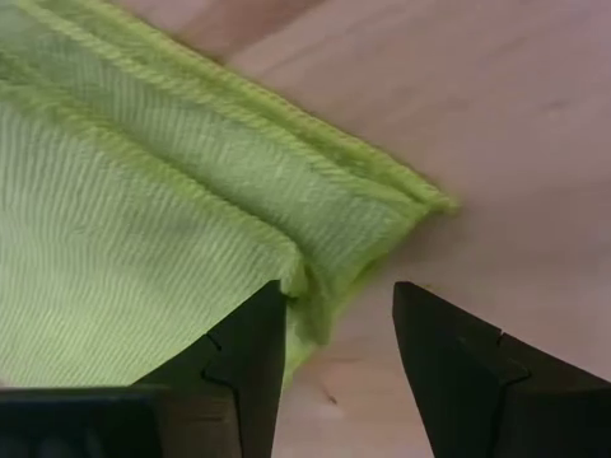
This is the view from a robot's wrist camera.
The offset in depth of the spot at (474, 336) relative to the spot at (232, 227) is -0.03 m.
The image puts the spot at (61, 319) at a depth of 0.15 m.
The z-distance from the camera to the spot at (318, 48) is 0.08 m.
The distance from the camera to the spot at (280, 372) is 0.09 m.
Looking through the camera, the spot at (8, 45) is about 0.10 m away.
